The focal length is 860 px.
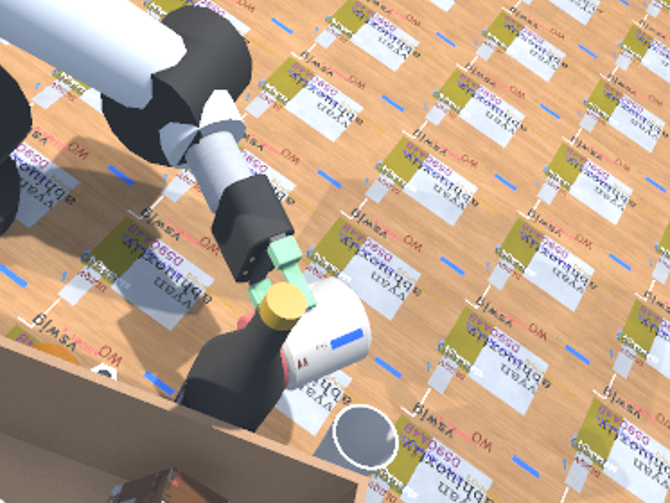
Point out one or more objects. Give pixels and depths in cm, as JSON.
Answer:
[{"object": "cup", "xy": [360, 441], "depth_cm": 86.4}]

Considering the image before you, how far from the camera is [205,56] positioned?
84.0 centimetres

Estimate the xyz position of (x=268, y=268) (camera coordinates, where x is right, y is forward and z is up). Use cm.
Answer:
(-6.6, 84.2, -1.7)

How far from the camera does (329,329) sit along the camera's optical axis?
77.4cm

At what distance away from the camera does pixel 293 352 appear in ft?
2.490

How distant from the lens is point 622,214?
1.287 meters

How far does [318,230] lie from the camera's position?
1.059m

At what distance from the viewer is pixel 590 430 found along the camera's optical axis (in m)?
1.040

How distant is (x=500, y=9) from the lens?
1464 mm

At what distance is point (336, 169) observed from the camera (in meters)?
1.129
